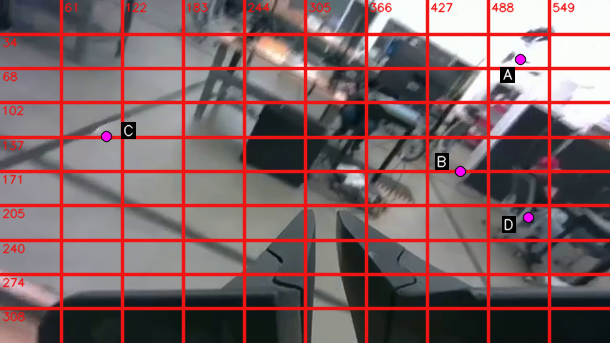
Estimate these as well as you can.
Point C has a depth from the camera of 7.2 feet.
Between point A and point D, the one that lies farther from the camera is point A.
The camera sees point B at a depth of 18.5 feet.
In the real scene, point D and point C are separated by 15.4 feet, point to point.
